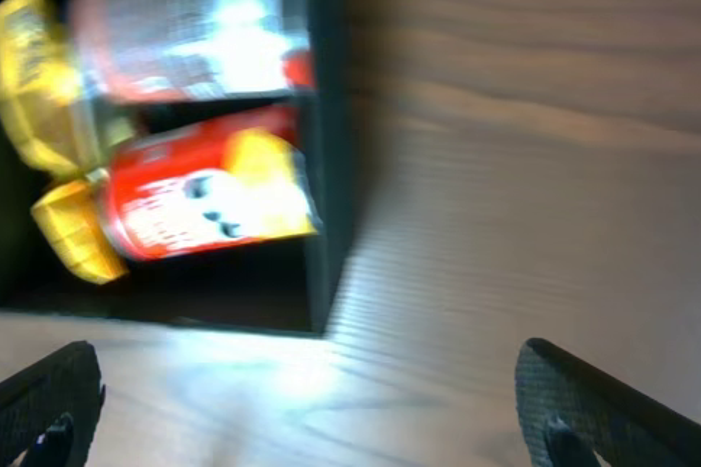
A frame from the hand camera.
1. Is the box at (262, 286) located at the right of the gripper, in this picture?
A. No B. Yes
A
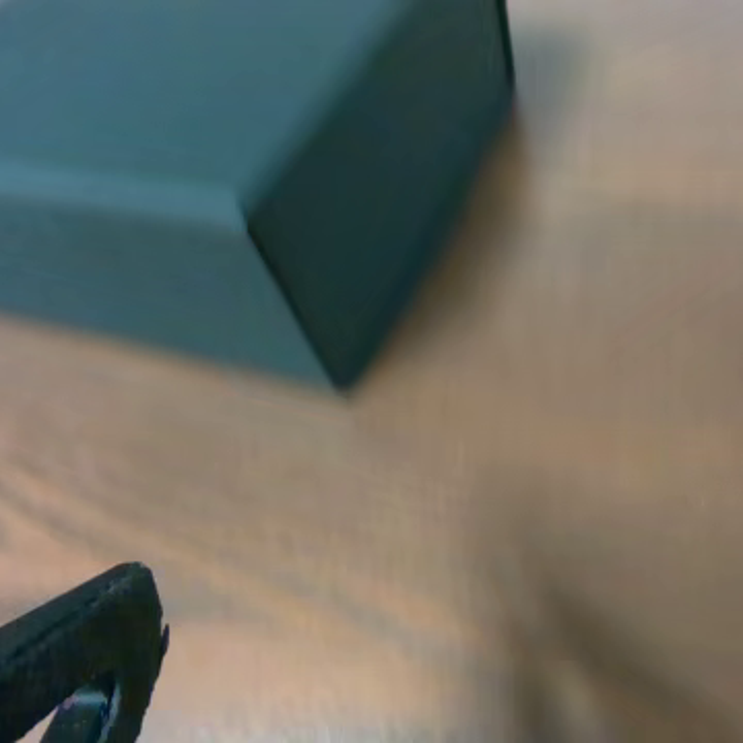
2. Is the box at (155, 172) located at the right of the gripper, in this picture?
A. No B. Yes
A
